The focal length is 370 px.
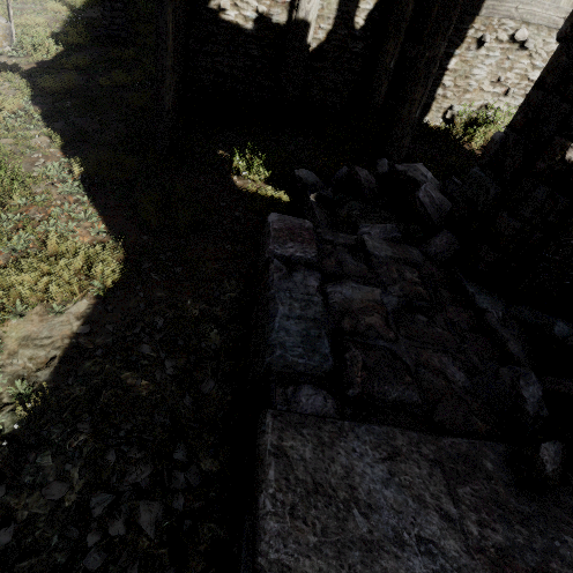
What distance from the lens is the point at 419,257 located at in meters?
4.62

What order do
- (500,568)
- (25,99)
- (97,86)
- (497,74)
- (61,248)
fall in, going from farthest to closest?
(497,74), (97,86), (25,99), (61,248), (500,568)

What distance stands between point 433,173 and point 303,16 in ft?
13.7

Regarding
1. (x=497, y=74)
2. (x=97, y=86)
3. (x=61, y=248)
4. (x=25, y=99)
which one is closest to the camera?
(x=61, y=248)

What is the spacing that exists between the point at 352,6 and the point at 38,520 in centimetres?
991

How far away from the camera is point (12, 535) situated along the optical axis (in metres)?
2.55

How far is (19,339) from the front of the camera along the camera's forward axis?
367 cm

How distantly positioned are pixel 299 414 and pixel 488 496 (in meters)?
1.20

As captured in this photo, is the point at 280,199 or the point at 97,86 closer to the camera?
the point at 280,199

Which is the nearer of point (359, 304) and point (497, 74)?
point (359, 304)

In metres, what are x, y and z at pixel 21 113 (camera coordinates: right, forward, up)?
(-5.70, 7.42, 3.71)

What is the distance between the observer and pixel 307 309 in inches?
123

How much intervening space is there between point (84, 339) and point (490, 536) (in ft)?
12.4

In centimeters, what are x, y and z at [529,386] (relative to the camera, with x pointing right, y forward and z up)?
(179, 292, -74)

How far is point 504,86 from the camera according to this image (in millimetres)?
9873

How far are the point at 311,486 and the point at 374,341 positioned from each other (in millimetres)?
1432

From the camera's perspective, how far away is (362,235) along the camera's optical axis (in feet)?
15.5

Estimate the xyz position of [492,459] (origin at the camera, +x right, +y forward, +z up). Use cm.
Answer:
(133, 255, -112)

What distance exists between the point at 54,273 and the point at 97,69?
333 inches

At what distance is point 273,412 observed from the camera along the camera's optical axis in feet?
7.65

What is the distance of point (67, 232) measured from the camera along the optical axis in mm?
4897

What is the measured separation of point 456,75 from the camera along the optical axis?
944 centimetres

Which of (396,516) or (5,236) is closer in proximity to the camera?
(396,516)
